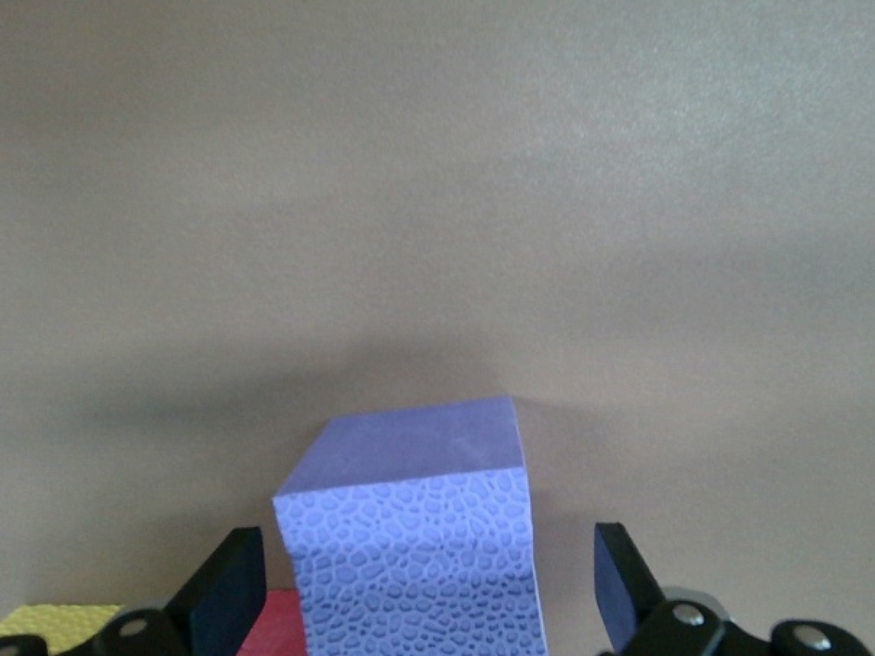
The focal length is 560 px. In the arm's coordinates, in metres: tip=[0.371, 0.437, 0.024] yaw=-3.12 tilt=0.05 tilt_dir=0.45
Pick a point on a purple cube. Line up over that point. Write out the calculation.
Purple cube: pixel (413, 546)
Where the gripper would land: (429, 535)
Error right in the image: about -0.001 m
Error up in the image: about 0.013 m
Image right, in the arm's axes = (cos(yaw), sin(yaw)) = (cos(-3.12), sin(-3.12)) = (-1.000, -0.022)
Image up, in the arm's axes = (-sin(yaw), cos(yaw)) = (0.022, -1.000)
Move = error right * image right + error up * image up = -0.001 * (-1.000, -0.022) + 0.013 * (0.022, -1.000) = (0.001, -0.013) m
Target = tip + move = (0.371, 0.437) + (0.001, -0.013) = (0.372, 0.424) m
Distance to move = sqrt(0.001^2 + (-0.013)^2) = 0.013 m
Lined up already (within 0.02 m)? 0.013 < 0.02, so yes
